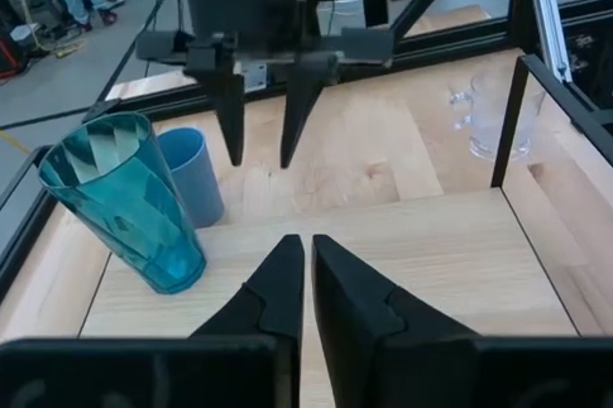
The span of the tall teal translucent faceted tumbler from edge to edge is 7 cm.
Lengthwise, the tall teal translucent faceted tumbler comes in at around 17 cm.
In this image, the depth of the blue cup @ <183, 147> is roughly 48 cm.
